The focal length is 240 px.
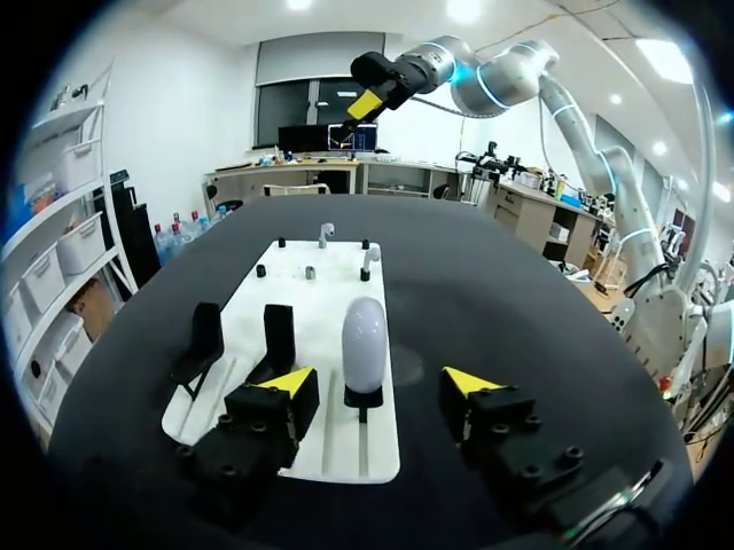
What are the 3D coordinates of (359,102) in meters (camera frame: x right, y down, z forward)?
(-0.023, -0.220, 0.240)

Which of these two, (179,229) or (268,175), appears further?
(268,175)

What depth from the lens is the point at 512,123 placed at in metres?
2.16

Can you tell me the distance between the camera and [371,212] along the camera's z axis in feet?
1.69

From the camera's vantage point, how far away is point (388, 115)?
2.28 m

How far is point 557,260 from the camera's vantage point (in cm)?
179.2

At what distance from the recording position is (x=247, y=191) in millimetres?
2499

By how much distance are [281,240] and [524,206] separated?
176.2 cm

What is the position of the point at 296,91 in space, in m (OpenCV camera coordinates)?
(-1.025, -2.375, 2.215)

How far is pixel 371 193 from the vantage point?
239.1cm

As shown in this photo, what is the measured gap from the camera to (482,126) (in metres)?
2.26

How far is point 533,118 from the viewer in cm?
206.4

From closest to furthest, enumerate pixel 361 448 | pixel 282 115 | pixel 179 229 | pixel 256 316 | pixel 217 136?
1. pixel 361 448
2. pixel 256 316
3. pixel 179 229
4. pixel 217 136
5. pixel 282 115

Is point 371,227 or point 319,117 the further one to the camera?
point 319,117

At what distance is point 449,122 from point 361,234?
273.5cm

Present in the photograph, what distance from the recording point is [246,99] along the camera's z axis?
81.76 inches

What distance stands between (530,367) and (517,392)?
0.14 meters

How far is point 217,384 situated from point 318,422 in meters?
0.08

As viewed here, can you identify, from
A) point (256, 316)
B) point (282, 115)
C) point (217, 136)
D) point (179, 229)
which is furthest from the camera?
point (282, 115)

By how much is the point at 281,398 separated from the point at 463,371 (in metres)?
0.15

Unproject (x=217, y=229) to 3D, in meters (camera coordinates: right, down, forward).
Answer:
(-0.321, -0.100, 0.398)

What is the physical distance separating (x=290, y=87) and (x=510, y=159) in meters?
2.69

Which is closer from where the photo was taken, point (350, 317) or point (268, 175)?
point (350, 317)
